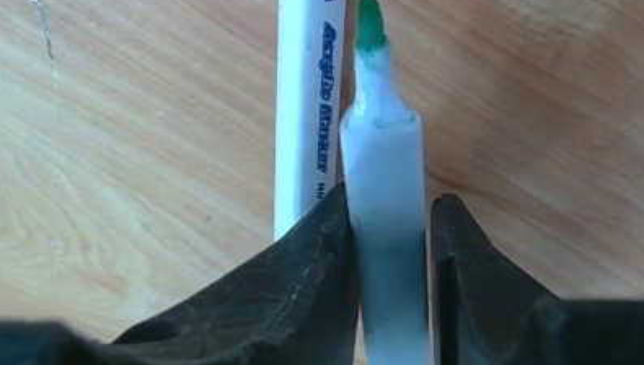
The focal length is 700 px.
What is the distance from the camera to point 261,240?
0.567 feet

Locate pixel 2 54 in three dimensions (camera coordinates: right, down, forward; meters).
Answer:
(-0.069, -0.029, 0.162)

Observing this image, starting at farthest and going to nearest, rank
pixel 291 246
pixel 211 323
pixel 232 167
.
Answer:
pixel 232 167, pixel 291 246, pixel 211 323

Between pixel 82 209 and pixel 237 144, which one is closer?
pixel 237 144

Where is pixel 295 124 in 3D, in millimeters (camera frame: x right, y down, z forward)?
(-5, -12, 143)

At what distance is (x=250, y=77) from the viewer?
15.1 cm

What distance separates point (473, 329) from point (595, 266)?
93 millimetres

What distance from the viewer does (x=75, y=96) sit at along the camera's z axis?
164 mm

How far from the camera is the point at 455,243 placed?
0.11m

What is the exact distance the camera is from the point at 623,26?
12.5 centimetres

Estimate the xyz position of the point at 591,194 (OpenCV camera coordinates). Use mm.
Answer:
(58, 3, 146)

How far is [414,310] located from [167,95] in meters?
0.07

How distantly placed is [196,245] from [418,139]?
7.7 cm

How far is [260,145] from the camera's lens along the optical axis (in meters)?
0.16

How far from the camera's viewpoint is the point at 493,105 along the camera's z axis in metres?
0.14

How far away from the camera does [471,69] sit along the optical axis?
0.451 ft

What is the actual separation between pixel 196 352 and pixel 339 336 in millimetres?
63

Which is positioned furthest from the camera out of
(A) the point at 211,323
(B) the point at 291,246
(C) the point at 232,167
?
(C) the point at 232,167

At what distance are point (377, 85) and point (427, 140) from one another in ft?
0.12

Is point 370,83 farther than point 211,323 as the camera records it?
Yes

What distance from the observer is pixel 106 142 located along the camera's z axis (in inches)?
6.63

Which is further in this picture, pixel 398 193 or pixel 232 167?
pixel 232 167

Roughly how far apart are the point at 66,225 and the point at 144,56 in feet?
0.18
